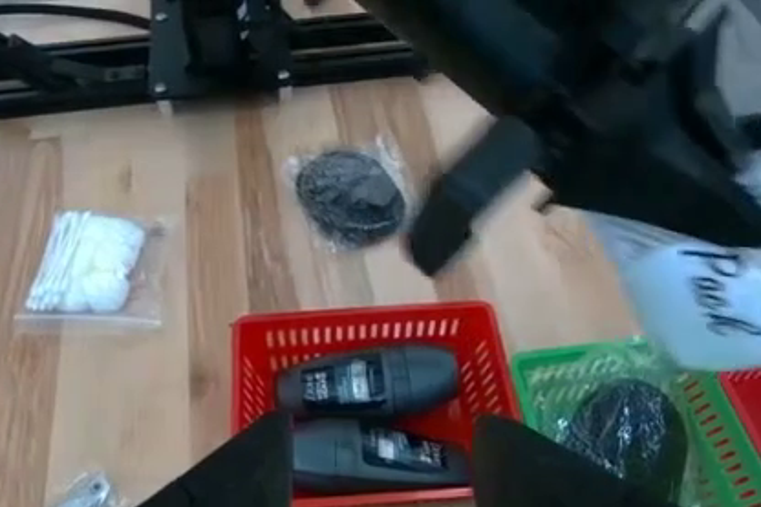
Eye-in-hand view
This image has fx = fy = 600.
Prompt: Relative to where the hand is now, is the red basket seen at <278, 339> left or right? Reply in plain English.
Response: The side of the gripper that the red basket seen at <278, 339> is on is the left.

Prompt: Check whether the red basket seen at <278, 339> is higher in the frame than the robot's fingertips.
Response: Yes.

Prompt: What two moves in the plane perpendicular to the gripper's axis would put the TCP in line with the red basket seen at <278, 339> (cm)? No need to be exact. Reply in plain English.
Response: The alignment correction needed for the red basket seen at <278, 339> in the gripper's own frame is 4 cm left and 8 cm down.

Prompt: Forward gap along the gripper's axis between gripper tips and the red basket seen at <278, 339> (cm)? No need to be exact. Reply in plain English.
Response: Only counting the approach direction, the red basket seen at <278, 339> is forward of the fingertip plane by 24 cm.

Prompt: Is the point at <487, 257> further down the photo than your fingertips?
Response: No.

